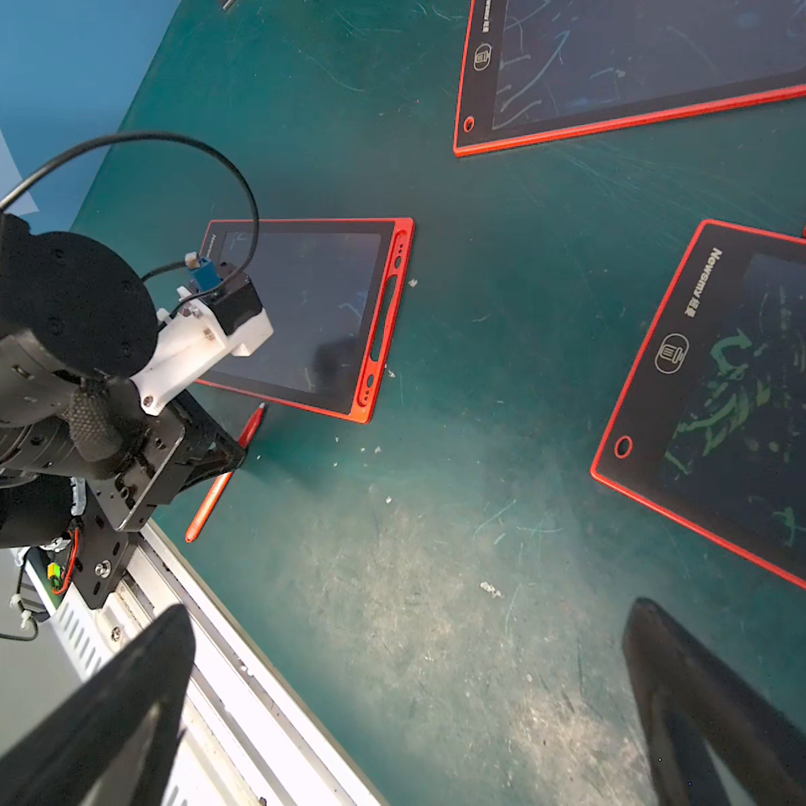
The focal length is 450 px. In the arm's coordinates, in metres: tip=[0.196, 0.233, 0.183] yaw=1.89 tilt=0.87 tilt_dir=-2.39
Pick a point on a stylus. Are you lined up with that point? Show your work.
Stylus: pixel (252, 424)
Spot straight below the gripper: (550, 576)
Gap right in the image ≈ -0.217 m
Gap up in the image ≈ 0.097 m
Image right, in the arm's axes = (cos(yaw), sin(yaw)) = (cos(1.89), sin(1.89)) = (-0.314, 0.949)
Image up, in the arm's axes = (-sin(yaw), cos(yaw)) = (-0.949, -0.314)
Move = gap right · image right + gap up · image up = -0.217 · (-0.314, 0.949) + 0.097 · (-0.949, -0.314) = (-0.024, -0.236) m
New position = tip + move = (0.196, 0.233) + (-0.024, -0.236) = (0.172, -0.003) m
Distance to move = √((-0.024)² + (-0.236)²) = 0.237 m
Lined up (within 0.02 m)? 0.237 ≥ 0.02, so no
